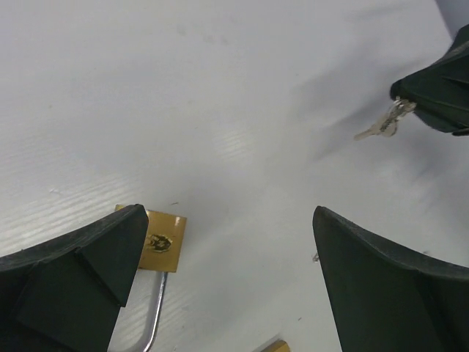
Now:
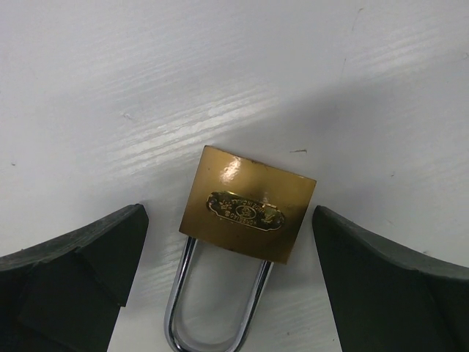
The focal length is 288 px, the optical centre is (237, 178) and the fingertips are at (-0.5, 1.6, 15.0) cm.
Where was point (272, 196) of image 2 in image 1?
[162, 229]
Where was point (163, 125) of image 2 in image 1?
[83, 195]
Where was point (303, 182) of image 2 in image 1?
[179, 219]
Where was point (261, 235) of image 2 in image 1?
[158, 255]
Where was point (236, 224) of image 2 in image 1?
[142, 250]
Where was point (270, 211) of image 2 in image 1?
[162, 239]
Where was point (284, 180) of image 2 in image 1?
[168, 219]
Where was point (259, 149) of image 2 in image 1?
[150, 204]
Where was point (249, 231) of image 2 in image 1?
[151, 253]
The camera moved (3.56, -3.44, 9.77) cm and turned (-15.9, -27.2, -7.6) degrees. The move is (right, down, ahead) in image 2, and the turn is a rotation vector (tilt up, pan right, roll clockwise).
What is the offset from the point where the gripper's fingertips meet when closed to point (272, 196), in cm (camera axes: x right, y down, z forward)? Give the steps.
In image 1: (162, 229)
Lens distortion: small
Corrected for the turn = (162, 229) rotated by (15.9, 27.2, 7.6) degrees = (301, 146)
Shift in y = 146 - 196 = -50 px
Pixels from centre = 146 - 178 = -32 px
Depth = (focal length * move down - pixels from centre * move ahead) / shift = (288 * (-3.44) - (-32) * 9.77) / (-50) = (-990.72 - (-312.64)) / (-50) = -678.08 / (-50) = 13.6 cm
Right of the camera = (x - centre x) * depth / focal length = (272 - 237) * 13.6 / 288 = 1.7 cm
Down from the camera = (y - centre y) * depth / focal length = (196 - 178) * 13.6 / 288 = 0.8 cm
From the fingertips = (right, down, depth) - fingertips = (1.7, 0.8, 13.6) - (-0.5, 1.6, 15.0) = (2.2, -0.8, -1.4) cm
Between the fingers? maybe
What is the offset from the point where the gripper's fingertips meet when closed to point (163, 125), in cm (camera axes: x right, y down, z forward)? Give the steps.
In image 1: (83, 195)
Lens distortion: small
Corrected for the turn = (83, 195) rotated by (15.9, 27.2, 7.6) degrees = (235, 105)
Shift in x = 235 - 163 = 72 px
Pixels from centre = 235 - 237 = -2 px
Depth = (focal length * move right - pixels from centre * move ahead) / shift = (288 * 3.56 - (-2) * 9.77) / 72 = (1025.28 - (-19.54)) / 72 = 1044.82 / 72 = 14.5 cm
Right of the camera = (x - centre x) * depth / focal length = (163 - 237) * 14.5 / 288 = -3.7 cm
Down from the camera = (y - centre y) * depth / focal length = (125 - 178) * 14.5 / 288 = -2.7 cm
From the fingertips = (right, down, depth) - fingertips = (-3.7, -2.7, 14.5) - (-0.5, 1.6, 15.0) = (-3.2, -4.3, -0.5) cm
Between the fingers? no
